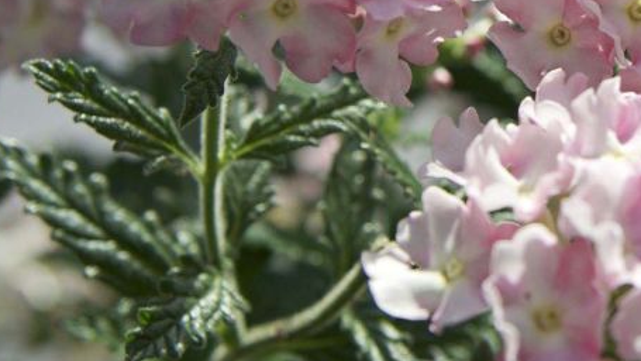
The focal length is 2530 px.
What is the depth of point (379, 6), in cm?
28.8
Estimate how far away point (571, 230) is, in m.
0.268
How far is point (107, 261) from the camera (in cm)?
32.7
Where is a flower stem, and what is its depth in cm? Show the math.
Location: (214, 181)
Opposite edges: (213, 265), (223, 85)
Apparent size = sqrt((223 - 213)^2 + (265 - 85)^2) = 180 px
Physical size ≈ 2.3 cm
Distance = focal length * physical size / apparent size = 2530 * 2.3 / 180 = 32.3 cm
